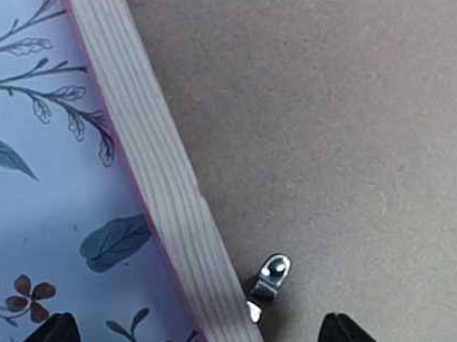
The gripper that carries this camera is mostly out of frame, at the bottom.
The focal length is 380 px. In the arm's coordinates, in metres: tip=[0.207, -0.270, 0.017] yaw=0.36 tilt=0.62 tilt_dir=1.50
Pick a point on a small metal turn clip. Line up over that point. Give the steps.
Small metal turn clip: pixel (266, 285)
Going straight down, the gripper lands at: (197, 333)
Error right in the image ≈ 0.024 m
Error up in the image ≈ 0.010 m
Image right, in the arm's axes = (cos(yaw), sin(yaw)) = (cos(0.36), sin(0.36)) = (0.936, 0.352)
Image up, in the arm's axes = (-sin(yaw), cos(yaw)) = (-0.352, 0.936)
Move = error right × image right + error up × image up = 0.024 × (0.936, 0.352) + 0.010 × (-0.352, 0.936) = (0.019, 0.018) m
New position = tip + move = (0.207, -0.270) + (0.019, 0.018) = (0.226, -0.252) m
Distance to move = √(0.019² + 0.018²) = 0.026 m
Lined up before moving (within 0.02 m)? 0.026 ≥ 0.02, so no
